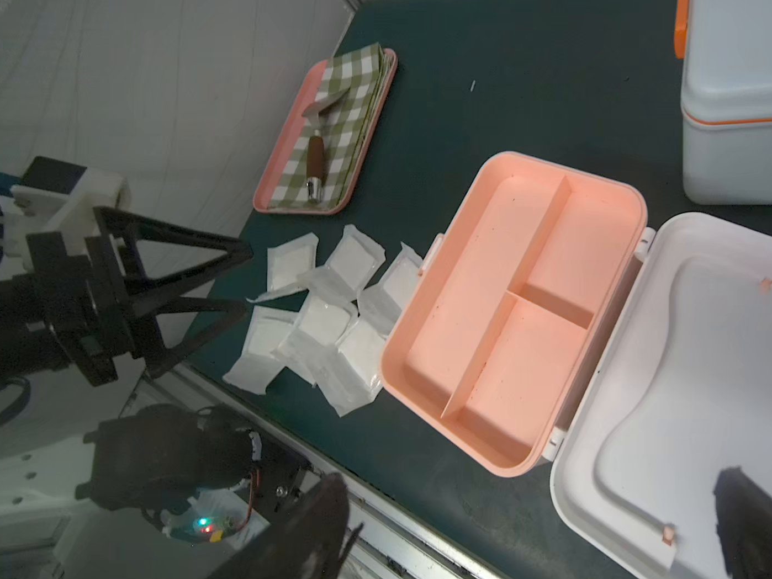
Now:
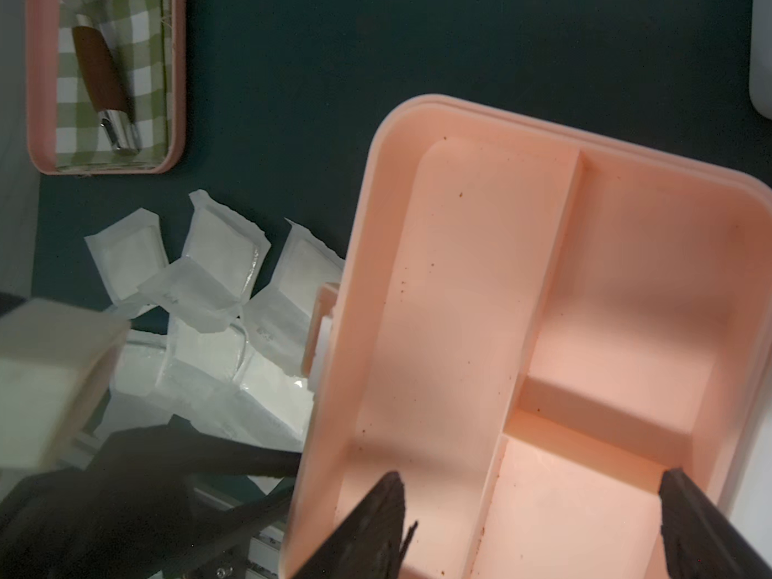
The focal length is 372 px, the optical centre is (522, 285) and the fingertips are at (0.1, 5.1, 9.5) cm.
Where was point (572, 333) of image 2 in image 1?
[550, 264]
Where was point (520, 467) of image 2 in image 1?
[512, 331]
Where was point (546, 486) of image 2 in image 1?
[523, 339]
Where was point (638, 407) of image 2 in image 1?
[575, 300]
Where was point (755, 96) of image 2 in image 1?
[685, 190]
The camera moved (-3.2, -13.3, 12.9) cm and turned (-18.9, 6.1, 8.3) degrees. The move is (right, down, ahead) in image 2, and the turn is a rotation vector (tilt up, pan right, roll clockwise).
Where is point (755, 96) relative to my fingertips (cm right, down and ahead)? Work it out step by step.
Match in image 1: (685, 190)
Lens distortion: small
With the camera's turn undone = (685, 190) rotated by (18.9, -6.1, -8.3) degrees = (635, 25)
Shift in x = 635 - 755 = -120 px
Pixels from centre = 635 - 522 = 113 px
Depth = (focal length * move right - pixels from centre * move ahead) / shift = (372 * (-3.2) - 113 * 12.9) / (-120) = (-1190.4 - 1457.7) / (-120) = -2648.1 / (-120) = 22.1 cm
Right of the camera: about 13.8 cm
Down from the camera: about -10.5 cm
From the fingertips = (right, down, depth) - fingertips = (13.8, -10.5, 22.1) - (0.1, 5.1, 9.5) = (13.7, -15.6, 12.6) cm
If I closed now, would that point be between the fingertips? no
